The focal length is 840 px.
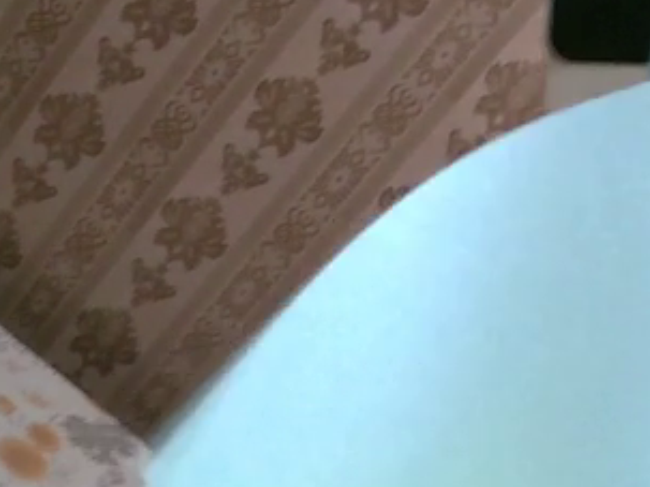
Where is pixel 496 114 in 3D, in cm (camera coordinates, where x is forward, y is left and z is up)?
(71.4, -14.3, 10.6)

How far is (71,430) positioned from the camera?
657 millimetres

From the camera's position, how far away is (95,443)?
0.667m

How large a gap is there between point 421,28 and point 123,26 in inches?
10.03

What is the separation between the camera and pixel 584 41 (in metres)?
0.206

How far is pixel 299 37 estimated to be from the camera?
2.368 ft

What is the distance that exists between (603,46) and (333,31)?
0.533 metres

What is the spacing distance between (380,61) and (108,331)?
0.347 m

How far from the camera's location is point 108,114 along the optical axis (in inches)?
29.41

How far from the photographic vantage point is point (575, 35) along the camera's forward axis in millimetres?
205

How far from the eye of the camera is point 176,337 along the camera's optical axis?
77.2cm

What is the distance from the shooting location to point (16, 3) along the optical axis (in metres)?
0.741

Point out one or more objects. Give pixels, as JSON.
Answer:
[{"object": "sheet", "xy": [535, 365]}]

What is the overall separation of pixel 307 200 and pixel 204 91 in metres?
0.129

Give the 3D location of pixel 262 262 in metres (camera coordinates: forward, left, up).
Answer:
(0.754, 0.056, -0.018)
